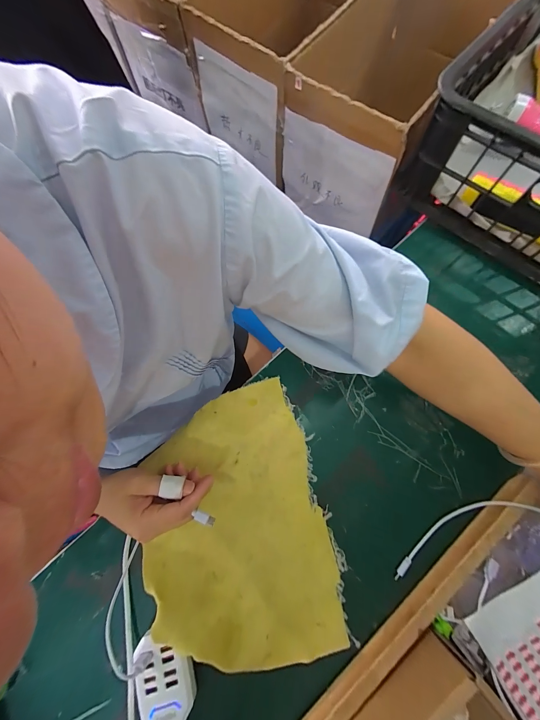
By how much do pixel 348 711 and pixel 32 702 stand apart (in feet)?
1.071

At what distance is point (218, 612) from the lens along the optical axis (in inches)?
10.99

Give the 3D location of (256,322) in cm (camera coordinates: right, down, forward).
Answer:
(-2.8, -8.0, 57.4)

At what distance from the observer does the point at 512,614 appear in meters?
0.249

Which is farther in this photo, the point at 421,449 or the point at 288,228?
the point at 421,449

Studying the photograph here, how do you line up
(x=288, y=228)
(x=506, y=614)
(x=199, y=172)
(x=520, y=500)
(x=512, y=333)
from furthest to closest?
(x=512, y=333), (x=520, y=500), (x=506, y=614), (x=288, y=228), (x=199, y=172)

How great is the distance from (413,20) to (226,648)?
1.014 m

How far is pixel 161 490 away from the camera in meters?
0.280

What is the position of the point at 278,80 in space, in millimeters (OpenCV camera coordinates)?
(14, -423, 408)

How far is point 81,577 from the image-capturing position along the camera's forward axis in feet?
1.015

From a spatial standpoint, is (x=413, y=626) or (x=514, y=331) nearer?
(x=413, y=626)

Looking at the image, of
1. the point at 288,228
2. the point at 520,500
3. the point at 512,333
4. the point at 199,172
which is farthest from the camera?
the point at 512,333

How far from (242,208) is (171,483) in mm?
268

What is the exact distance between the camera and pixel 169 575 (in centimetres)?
29.0

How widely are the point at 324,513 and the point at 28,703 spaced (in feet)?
1.208

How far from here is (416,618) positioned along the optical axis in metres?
0.267

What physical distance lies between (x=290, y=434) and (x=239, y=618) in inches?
7.64

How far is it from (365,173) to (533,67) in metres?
0.332

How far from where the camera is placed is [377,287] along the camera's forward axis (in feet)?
0.697

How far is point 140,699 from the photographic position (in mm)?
260

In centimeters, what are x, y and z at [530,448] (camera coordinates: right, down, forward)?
(24.4, 8.3, 25.2)

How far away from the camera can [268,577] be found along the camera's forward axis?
294mm

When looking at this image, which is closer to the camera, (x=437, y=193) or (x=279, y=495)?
(x=279, y=495)
